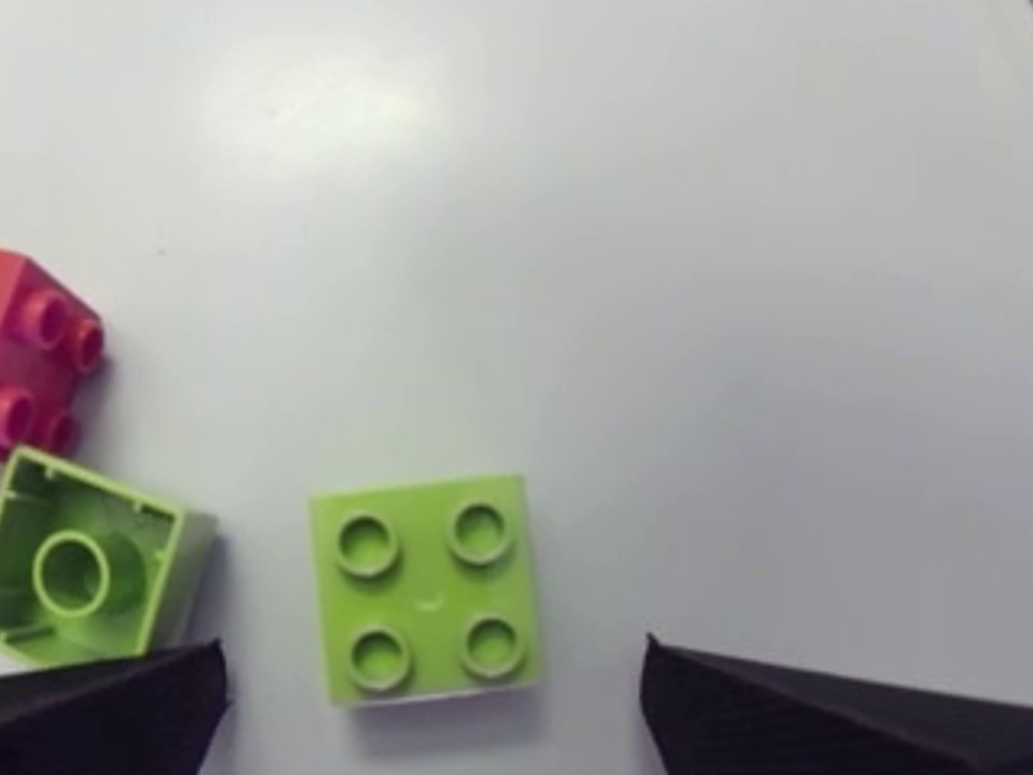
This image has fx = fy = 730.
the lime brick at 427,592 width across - 31 mm
